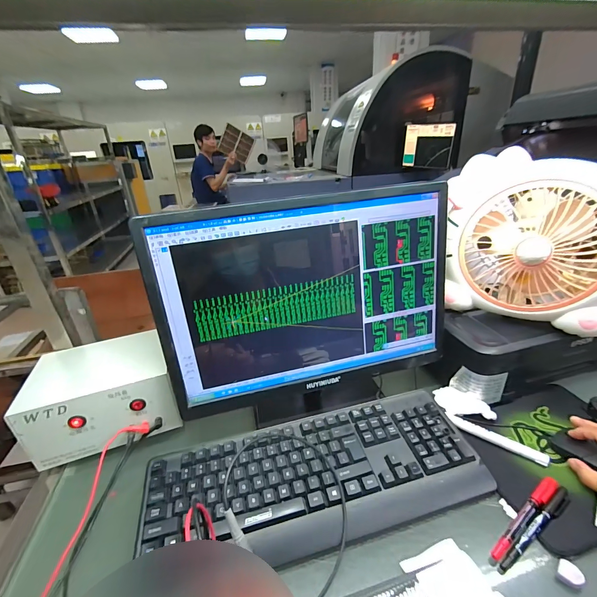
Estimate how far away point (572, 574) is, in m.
0.317
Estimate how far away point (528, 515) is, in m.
0.362
